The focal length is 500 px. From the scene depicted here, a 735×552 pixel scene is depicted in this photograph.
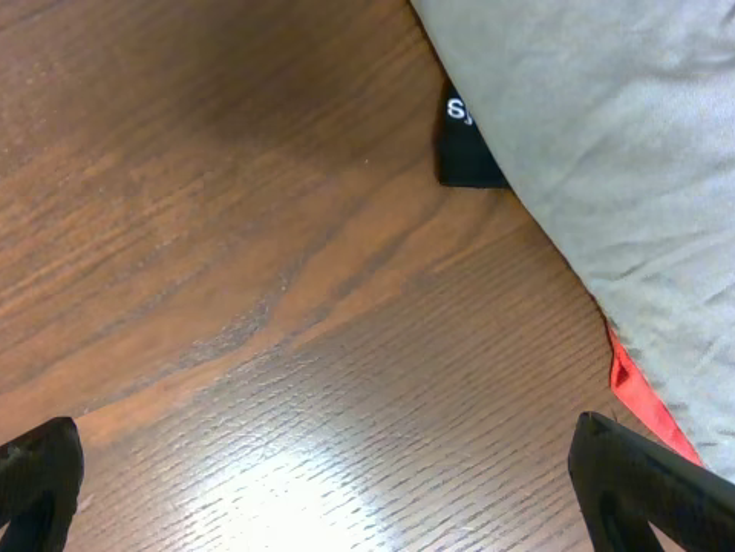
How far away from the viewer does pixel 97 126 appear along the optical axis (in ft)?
0.70

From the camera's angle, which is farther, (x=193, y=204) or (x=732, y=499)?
(x=193, y=204)

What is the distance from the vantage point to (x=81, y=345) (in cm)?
21.6

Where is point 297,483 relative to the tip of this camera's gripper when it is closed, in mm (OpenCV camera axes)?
(-24, 62, 135)

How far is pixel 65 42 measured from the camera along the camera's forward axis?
0.21 metres

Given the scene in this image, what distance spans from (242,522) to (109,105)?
0.662 ft

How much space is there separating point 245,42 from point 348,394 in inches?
6.66

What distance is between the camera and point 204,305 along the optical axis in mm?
223

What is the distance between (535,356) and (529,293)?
30mm

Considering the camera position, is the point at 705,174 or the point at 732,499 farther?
the point at 705,174

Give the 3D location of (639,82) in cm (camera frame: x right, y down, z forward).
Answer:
(11.4, -8.2, 21.9)

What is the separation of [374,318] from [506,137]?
9.9cm

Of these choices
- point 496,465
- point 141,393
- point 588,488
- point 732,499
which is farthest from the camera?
point 496,465

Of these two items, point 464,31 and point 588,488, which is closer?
point 588,488

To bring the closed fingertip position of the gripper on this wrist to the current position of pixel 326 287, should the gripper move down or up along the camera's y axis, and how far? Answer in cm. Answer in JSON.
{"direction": "up", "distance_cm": 2.9}

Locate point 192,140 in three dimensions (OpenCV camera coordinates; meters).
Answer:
(-0.080, -0.062, 0.220)

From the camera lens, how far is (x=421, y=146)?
234 millimetres

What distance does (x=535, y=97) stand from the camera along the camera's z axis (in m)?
0.22

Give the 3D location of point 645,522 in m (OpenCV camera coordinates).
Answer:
(0.042, 0.037, 0.079)

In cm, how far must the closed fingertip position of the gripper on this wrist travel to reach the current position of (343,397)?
13.9

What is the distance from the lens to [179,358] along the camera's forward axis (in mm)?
222

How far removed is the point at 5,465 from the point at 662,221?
0.24 metres

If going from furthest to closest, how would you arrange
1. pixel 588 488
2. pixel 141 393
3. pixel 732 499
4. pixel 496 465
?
1. pixel 496 465
2. pixel 141 393
3. pixel 588 488
4. pixel 732 499

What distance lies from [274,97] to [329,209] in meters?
0.06

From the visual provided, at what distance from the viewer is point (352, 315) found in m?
0.23

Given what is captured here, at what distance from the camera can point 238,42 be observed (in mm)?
222

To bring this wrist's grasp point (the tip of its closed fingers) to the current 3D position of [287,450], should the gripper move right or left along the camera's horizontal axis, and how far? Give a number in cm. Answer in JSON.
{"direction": "left", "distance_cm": 2.9}
